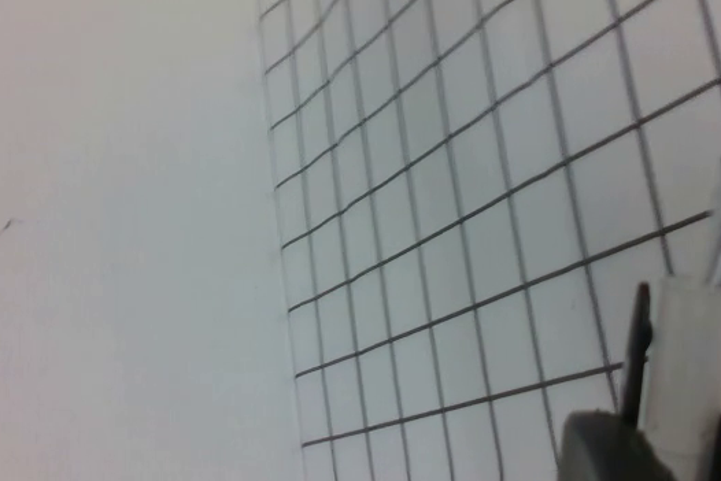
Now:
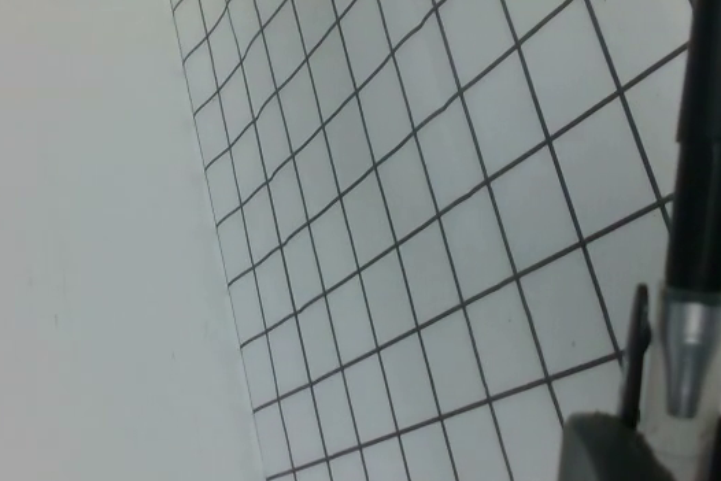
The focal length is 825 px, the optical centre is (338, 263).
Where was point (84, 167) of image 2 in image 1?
[154, 113]
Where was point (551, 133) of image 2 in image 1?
[642, 116]
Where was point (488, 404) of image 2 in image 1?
[541, 389]
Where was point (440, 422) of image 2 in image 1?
[488, 403]
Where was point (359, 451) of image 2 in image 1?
[401, 425]
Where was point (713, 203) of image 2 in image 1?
moved
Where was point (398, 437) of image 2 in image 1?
[442, 414]
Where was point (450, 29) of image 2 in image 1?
[546, 3]
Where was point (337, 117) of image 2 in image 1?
[414, 85]
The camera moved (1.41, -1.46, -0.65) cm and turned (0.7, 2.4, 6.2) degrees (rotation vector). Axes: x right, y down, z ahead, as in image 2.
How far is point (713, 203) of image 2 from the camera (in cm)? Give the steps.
Match in image 1: it moved, so can't triangulate
Estimated depth ≈ 11.8 cm
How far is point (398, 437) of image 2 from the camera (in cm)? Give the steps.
Match in image 1: (442, 414)
Lens distortion: small
Without the rotation = (442, 414) rotated by (-0.7, -2.4, -6.2) degrees = (423, 413)
Parallax in x = 423 − 398 = 25 px
Pixels from centre = 423 − 338 = 85 px
Depth = (focal length × move right − pixels from centre × move ahead) ÷ parallax = (825 × 1.41 − 85 × (-0.65)) ÷ 25 = (1163.25 − (-55.25)) ÷ 25 = 1218.5 ÷ 25 = 48.7 cm
